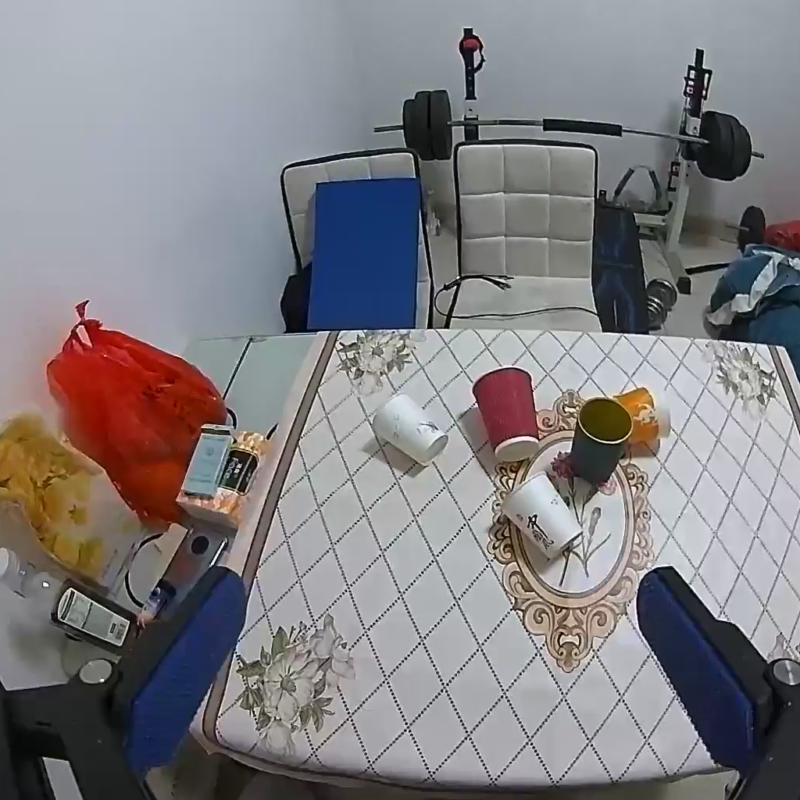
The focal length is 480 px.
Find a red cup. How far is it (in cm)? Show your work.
Pixel: (506, 412)
Edge pixels: (496, 370), (526, 459)
Apparent size = √((526 - 496)² + (459 - 370)²) = 94 px
Real size ≈ 12.6 cm
Distance from the camera = focal length × real size / apparent size = 480 × 12.6 / 94 = 64.3 cm
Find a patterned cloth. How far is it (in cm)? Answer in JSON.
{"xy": [405, 602], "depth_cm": 54.5}
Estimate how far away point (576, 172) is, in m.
1.130
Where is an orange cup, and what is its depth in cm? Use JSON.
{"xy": [644, 419], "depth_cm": 59.7}
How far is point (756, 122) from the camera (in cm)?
160.5
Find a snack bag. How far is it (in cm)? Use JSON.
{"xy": [45, 493], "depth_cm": 44.6}
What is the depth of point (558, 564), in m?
0.555
